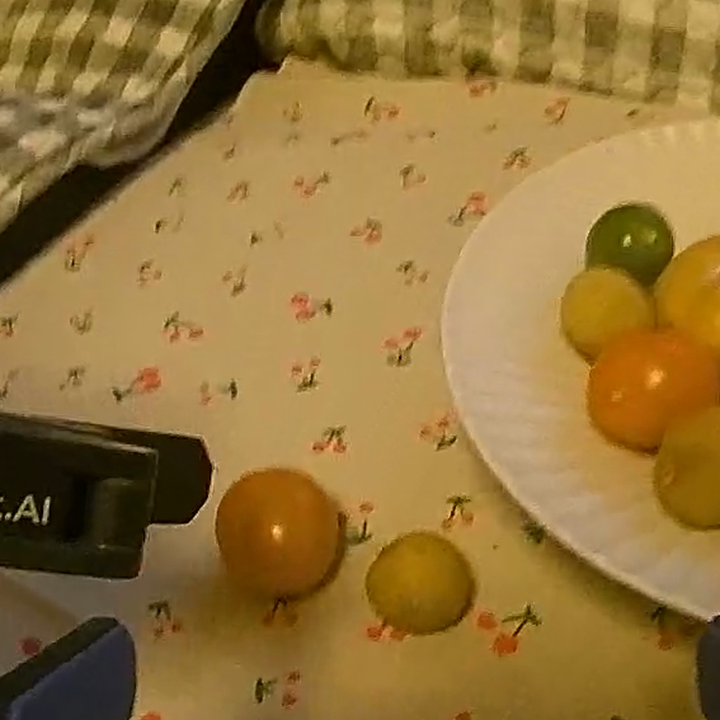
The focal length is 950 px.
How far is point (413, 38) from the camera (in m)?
0.425
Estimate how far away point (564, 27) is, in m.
0.398
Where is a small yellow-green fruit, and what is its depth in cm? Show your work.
Position in the image: (420, 583)
Edges: (369, 600), (471, 566)
Apparent span = sqrt((471 - 369)^2 + (600 - 566)^2) = 108 px
True span ≈ 2.7 cm
Distance from the camera = focal length * true span / apparent span = 950 * 2.7 / 108 = 23.8 cm
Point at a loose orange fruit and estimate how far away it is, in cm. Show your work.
Position in the image: (277, 533)
Edges: (280, 467), (280, 602)
Apparent span = 602 - 467 = 135 px
True span ≈ 3.5 cm
Distance from the camera = focal length * true span / apparent span = 950 * 3.5 / 135 = 24.6 cm
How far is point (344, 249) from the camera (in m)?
0.355
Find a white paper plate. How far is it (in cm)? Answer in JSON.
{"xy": [500, 361], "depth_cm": 25.6}
